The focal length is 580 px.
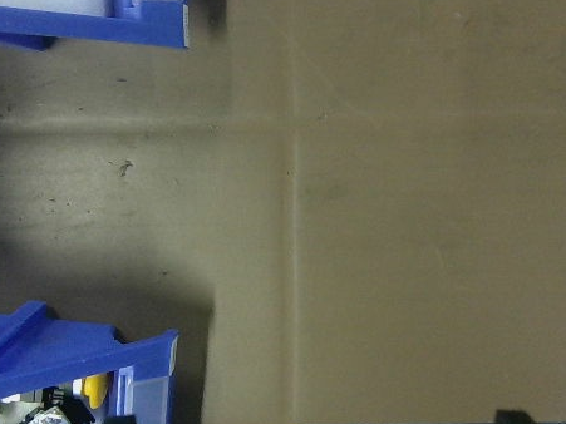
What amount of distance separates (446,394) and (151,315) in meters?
0.236

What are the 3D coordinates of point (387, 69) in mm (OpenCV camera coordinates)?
(73, -100, 409)

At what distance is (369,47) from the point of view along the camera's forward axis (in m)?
0.406

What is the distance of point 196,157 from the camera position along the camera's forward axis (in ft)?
1.367

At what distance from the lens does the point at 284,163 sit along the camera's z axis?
0.419 metres

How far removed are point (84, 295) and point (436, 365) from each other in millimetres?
273

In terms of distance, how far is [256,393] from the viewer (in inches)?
17.71

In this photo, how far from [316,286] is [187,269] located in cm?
9.8

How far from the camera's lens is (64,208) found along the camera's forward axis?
42.1 centimetres

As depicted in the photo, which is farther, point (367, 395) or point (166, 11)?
point (367, 395)

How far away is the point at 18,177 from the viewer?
1.367ft

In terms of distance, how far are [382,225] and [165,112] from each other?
0.177m

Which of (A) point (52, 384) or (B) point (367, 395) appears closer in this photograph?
(A) point (52, 384)

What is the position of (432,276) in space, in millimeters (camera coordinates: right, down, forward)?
(112, 48, 436)

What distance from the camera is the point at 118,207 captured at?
422 millimetres

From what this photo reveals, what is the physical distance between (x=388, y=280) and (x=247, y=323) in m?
0.111

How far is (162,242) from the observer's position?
427 millimetres

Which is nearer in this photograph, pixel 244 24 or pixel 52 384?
pixel 52 384

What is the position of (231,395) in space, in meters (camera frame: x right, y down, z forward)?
(-0.040, 0.143, 0.450)

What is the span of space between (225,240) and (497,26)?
0.244 metres

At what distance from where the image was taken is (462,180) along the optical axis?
424mm
